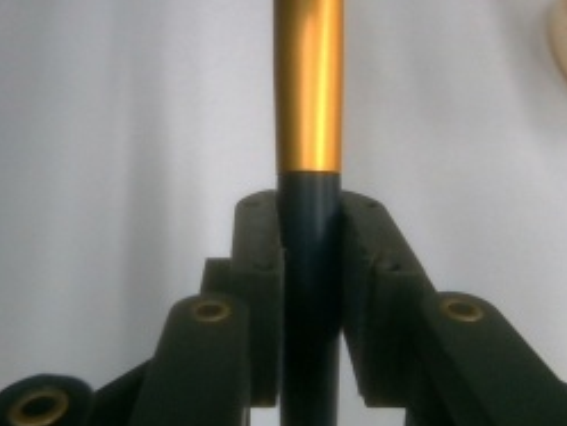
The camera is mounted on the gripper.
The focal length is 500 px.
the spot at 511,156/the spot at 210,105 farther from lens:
the spot at 511,156
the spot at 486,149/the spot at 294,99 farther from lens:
the spot at 486,149
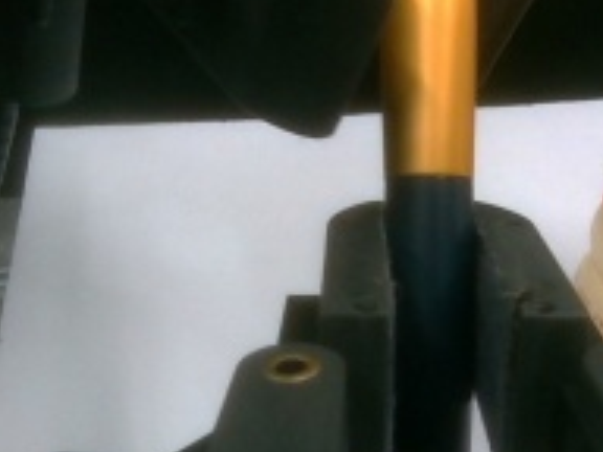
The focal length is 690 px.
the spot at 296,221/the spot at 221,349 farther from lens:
the spot at 296,221
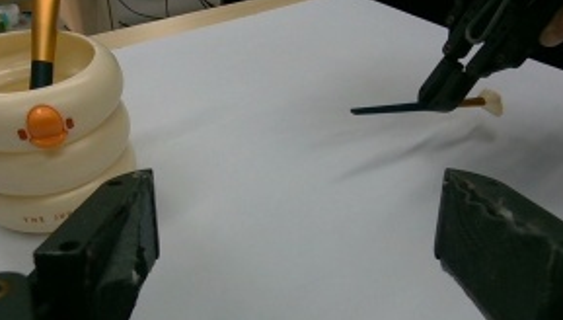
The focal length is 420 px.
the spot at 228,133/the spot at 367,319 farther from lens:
the spot at 228,133
